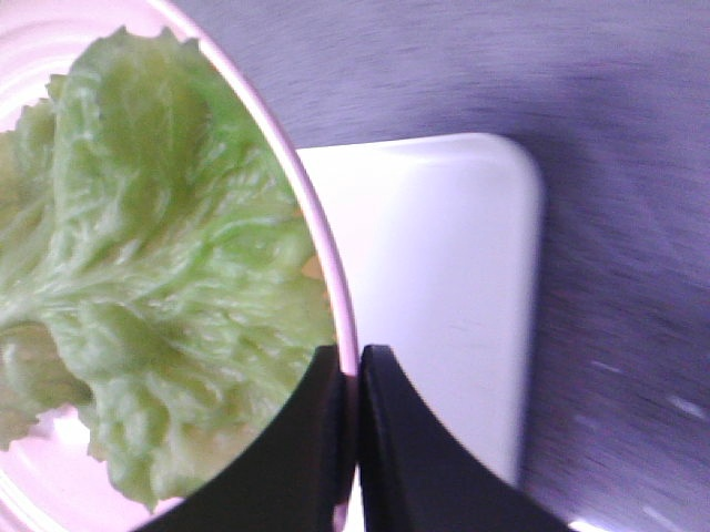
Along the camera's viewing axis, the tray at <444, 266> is 28.8 cm out.
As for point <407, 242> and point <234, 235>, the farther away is point <407, 242>.
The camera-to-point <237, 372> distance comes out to 14.2 cm.
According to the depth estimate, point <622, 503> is 21.6 cm from the camera.
